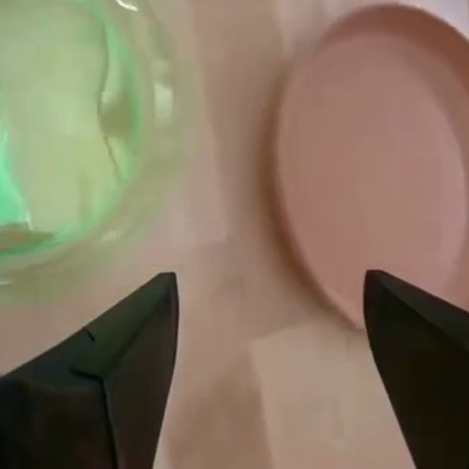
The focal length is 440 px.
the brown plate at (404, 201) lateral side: right
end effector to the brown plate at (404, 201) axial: 148 millimetres
